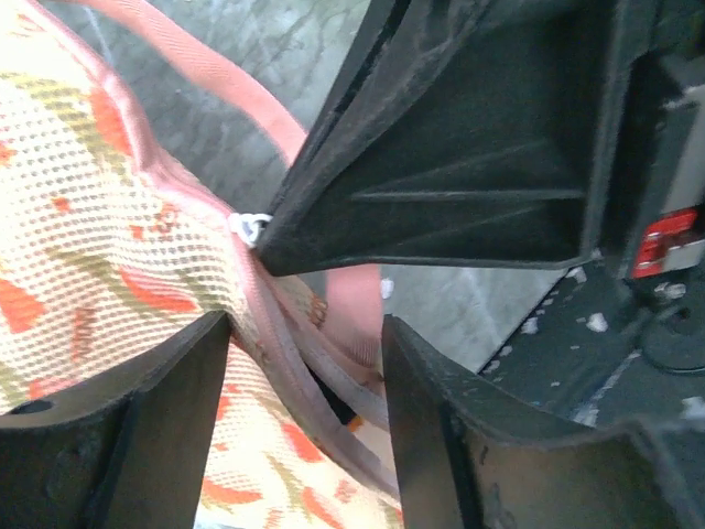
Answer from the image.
Prompt: Quick one: depth of the spot at (680, 392) (cm)? Answer in a sentence.
Response: The distance from the camera to the spot at (680, 392) comes out to 29.5 cm.

Prompt: Find the distance between the spot at (51, 127) and the camera. I need it in cm. Tell me briefly.
Response: The spot at (51, 127) is at a depth of 13.4 cm.

Prompt: Judging from the image, how far is the spot at (51, 127) from the spot at (259, 375) (cm)? Answer in a sentence.
Response: Between the spot at (51, 127) and the spot at (259, 375), the distance is 9.7 cm.

Prompt: From the camera, how far is the spot at (259, 375) (cm)? Answer in a sentence.
Response: The spot at (259, 375) appears at a camera distance of 14.9 cm.

Prompt: Check which of the spot at (275, 168) and the spot at (650, 201) is farther from the camera. Answer in a sentence.
Response: Of the spot at (275, 168) and the spot at (650, 201), the one sitting further away is the spot at (275, 168).

Prompt: Where along the depth axis is the spot at (573, 22), counting from the camera (cm)? Answer in a sentence.
Response: From the viewpoint of this photo, the spot at (573, 22) is 7.6 cm away.

